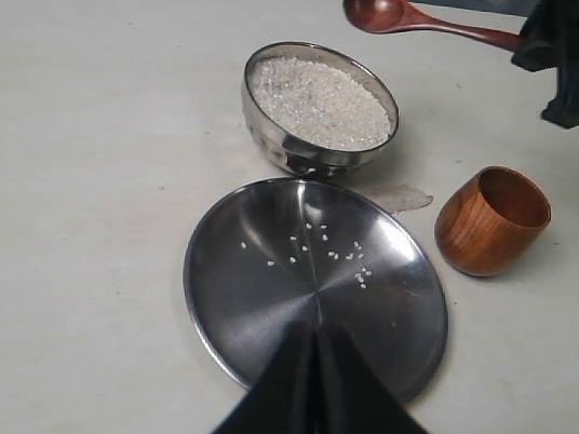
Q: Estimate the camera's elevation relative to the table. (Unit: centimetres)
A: 32.8 cm
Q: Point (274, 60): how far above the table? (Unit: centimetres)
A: 5.7 cm
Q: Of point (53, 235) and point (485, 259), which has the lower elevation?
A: point (53, 235)
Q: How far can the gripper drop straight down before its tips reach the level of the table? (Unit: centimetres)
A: 22.2 cm
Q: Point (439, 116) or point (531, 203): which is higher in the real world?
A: point (531, 203)
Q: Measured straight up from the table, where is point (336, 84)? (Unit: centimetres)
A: 5.3 cm
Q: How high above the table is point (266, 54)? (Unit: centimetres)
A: 6.1 cm
